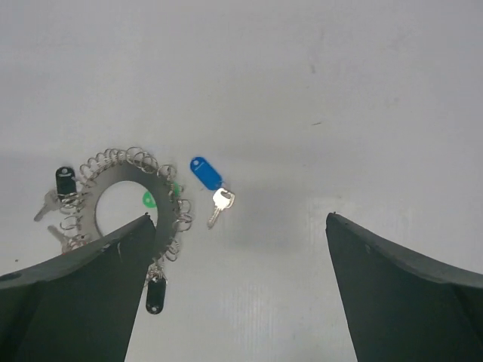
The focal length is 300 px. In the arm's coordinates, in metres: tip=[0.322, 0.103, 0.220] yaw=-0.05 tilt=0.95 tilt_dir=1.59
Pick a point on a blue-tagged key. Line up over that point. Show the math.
Blue-tagged key: at (201, 169)
Going straight down, the gripper lands at: (258, 210)
Gap right in the picture ~ -0.070 m
Gap up in the picture ~ 0.051 m
Picture right, in the arm's axes = (cos(yaw), sin(yaw)) = (cos(-0.05), sin(-0.05)) = (0.999, -0.050)
Picture up, in the arm's axes = (-sin(yaw), cos(yaw)) = (0.050, 0.999)
Move = gap right * picture right + gap up * picture up = -0.070 * (0.999, -0.050) + 0.051 * (0.050, 0.999) = (-0.067, 0.054) m
New position = tip + move = (0.322, 0.103) + (-0.067, 0.054) = (0.255, 0.157) m
Distance to move = sqrt((-0.067)**2 + 0.054**2) = 0.086 m
Lined up before the move (within 0.02 m)? 0.086 >= 0.02, so no
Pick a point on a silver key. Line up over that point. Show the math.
Silver key: at (223, 197)
Going straight down, the gripper lands at: (258, 210)
Gap right in the picture ~ -0.043 m
Gap up in the picture ~ 0.015 m
Picture right, in the arm's axes = (cos(yaw), sin(yaw)) = (cos(-0.05), sin(-0.05)) = (0.999, -0.050)
Picture up, in the arm's axes = (-sin(yaw), cos(yaw)) = (0.050, 0.999)
Move = gap right * picture right + gap up * picture up = -0.043 * (0.999, -0.050) + 0.015 * (0.050, 0.999) = (-0.042, 0.017) m
New position = tip + move = (0.322, 0.103) + (-0.042, 0.017) = (0.280, 0.120) m
Distance to move = sqrt((-0.042)**2 + 0.017**2) = 0.045 m
Lined up before the move (within 0.02 m)? 0.045 >= 0.02, so no
